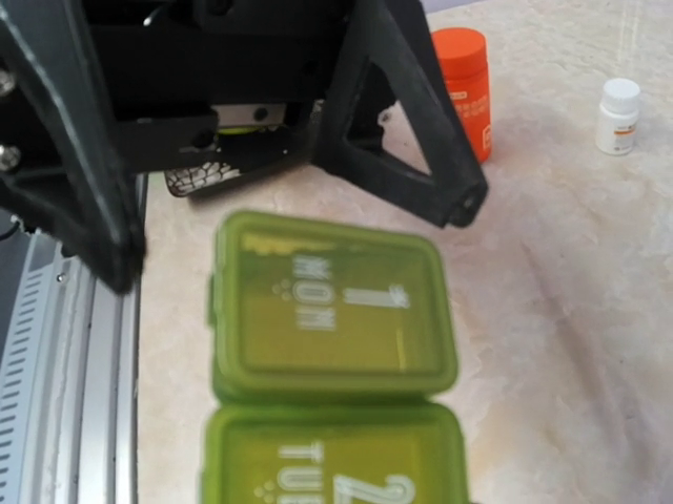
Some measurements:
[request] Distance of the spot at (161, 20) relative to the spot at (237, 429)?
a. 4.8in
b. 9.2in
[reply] a
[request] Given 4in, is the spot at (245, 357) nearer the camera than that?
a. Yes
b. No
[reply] a
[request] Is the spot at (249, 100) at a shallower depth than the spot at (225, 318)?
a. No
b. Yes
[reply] a
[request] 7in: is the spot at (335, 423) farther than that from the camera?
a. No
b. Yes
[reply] a
